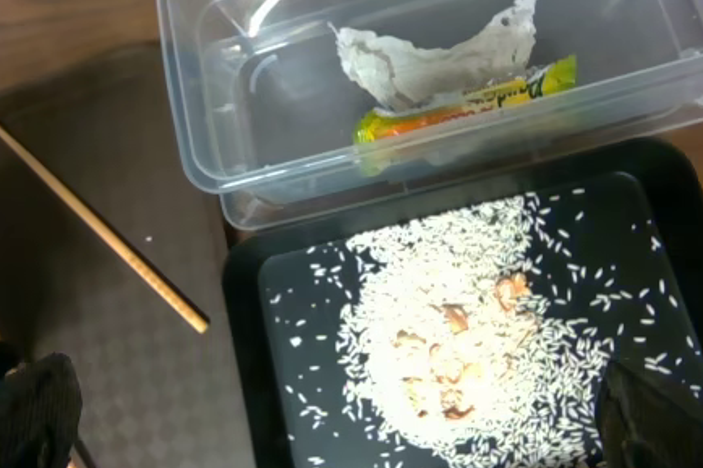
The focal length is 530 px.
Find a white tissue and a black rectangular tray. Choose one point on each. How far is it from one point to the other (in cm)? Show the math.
White tissue: at (405, 73), depth: about 32.9 cm
Black rectangular tray: at (653, 165), depth: about 30.5 cm
Offset in the image plane: about 15.4 cm
Depth offset = 32.9 - 30.5 = 2.4 cm
Distance = sqrt(offset in the image plane^2 + depth offset^2) = sqrt(15.4^2 + 2.4^2) = 15.6 cm
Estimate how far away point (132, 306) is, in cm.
35.9
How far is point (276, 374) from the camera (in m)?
0.338
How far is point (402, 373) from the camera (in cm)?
32.4
